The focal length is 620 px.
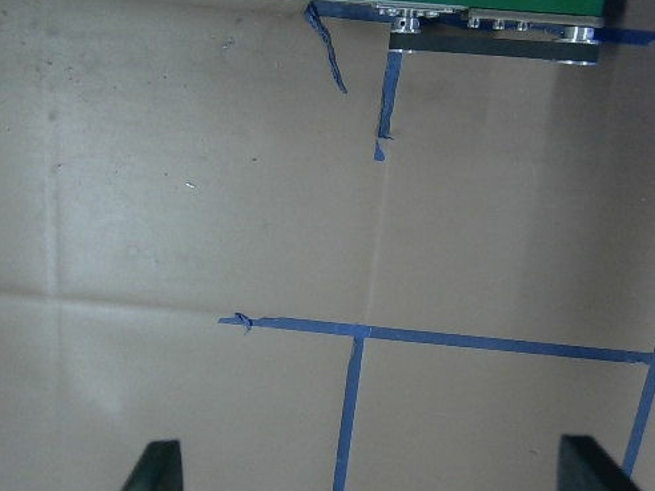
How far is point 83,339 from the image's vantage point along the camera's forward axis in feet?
1.668

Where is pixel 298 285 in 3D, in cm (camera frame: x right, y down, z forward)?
(-2.3, 3.1, 48.9)

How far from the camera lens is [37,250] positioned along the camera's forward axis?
1.593 ft

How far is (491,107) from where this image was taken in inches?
17.48

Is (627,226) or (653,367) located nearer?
(627,226)

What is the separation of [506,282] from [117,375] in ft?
1.069

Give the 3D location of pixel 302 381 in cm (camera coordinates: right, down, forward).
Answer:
(-2.0, 11.2, 51.5)

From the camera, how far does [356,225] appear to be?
1.553 ft

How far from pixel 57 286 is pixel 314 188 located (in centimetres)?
22.2

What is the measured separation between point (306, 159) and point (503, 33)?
0.534ft

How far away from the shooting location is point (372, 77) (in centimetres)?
44.0

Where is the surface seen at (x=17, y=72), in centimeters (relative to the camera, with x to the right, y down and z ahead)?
(-22.5, -12.6, 44.4)

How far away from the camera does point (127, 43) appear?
0.437 metres

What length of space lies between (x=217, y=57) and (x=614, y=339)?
0.376m

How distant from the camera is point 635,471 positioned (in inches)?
20.99

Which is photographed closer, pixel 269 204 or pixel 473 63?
pixel 473 63

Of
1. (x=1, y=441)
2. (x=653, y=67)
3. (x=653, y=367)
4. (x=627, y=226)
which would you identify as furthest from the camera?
(x=1, y=441)

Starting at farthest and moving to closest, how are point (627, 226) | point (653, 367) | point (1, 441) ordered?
point (1, 441) > point (653, 367) > point (627, 226)

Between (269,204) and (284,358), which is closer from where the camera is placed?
(269,204)

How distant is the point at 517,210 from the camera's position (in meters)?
0.467

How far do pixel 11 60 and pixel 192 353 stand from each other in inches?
10.27

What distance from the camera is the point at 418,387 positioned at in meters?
0.514

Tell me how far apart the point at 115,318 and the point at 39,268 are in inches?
2.81
